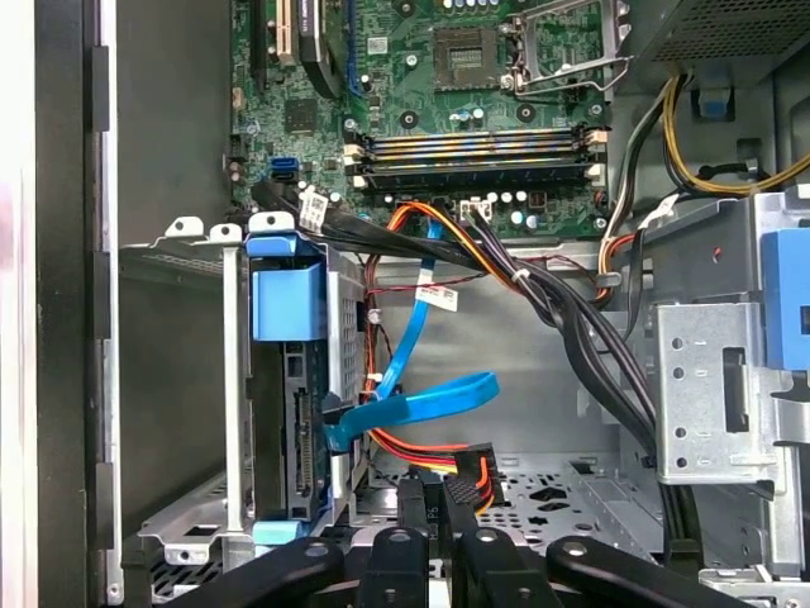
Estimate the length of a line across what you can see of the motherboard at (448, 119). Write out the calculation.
Real size ≈ 24.1 cm
Edges: (233, 119), (604, 119)
Size in pixels = 604 − 233 = 371 px
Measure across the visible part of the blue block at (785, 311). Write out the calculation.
Real size ≈ 4.4 cm
Edges: (785, 229), (785, 369)
Size in pixels = 369 − 229 = 140 px
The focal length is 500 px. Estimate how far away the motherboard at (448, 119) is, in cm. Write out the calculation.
Depth = focal length × real size / size in pixels = 500 × 24.1 / 371 = 32.5 cm
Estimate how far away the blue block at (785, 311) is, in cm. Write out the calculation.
Depth = focal length × real size / size in pixels = 500 × 4.4 / 140 = 15.7 cm
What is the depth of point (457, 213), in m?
0.311
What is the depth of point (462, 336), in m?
0.337
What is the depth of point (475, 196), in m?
0.300
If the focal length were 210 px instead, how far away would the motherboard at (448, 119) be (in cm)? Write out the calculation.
Depth = focal length × real size / size in pixels = 210 × 24.1 / 371 = 13.6 cm
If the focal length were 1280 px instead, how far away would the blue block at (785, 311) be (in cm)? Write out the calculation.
Depth = focal length × real size / size in pixels = 1280 × 4.4 / 140 = 40.2 cm
